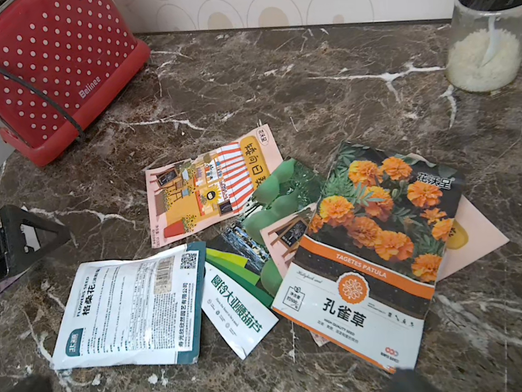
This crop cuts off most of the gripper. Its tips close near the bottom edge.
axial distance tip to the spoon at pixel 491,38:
28.5 centimetres
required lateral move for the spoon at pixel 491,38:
right
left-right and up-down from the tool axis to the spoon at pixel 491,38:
right: 24.5 centimetres / up: 6.0 centimetres
